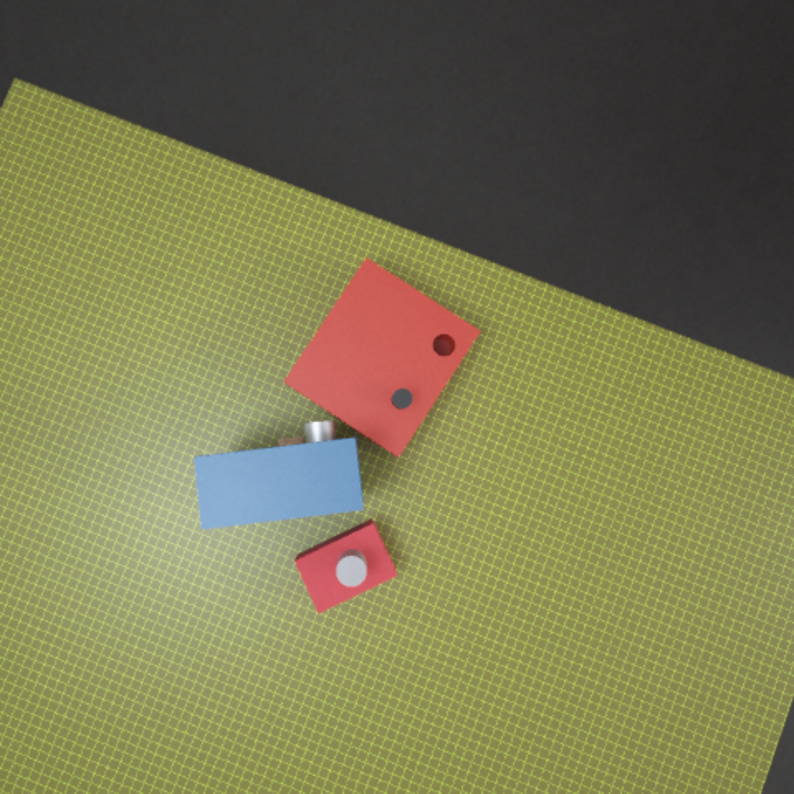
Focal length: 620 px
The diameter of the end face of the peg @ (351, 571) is 2.7 cm.
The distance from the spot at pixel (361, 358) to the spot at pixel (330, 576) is 20.9 cm.
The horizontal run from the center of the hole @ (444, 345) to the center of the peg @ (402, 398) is 6.6 cm.
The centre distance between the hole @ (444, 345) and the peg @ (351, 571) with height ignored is 22.4 cm.
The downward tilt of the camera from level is 85°.
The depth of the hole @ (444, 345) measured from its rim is 3.2 cm.
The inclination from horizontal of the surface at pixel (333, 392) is 0°.
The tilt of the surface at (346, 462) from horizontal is 0°.
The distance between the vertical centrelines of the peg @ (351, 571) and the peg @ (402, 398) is 16.1 cm.
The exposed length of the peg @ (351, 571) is 3.5 cm.
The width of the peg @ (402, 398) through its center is 1.9 cm.
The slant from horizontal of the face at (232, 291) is 0°.
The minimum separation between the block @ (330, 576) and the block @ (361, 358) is 6.7 cm.
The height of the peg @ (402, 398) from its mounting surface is 1.7 cm.
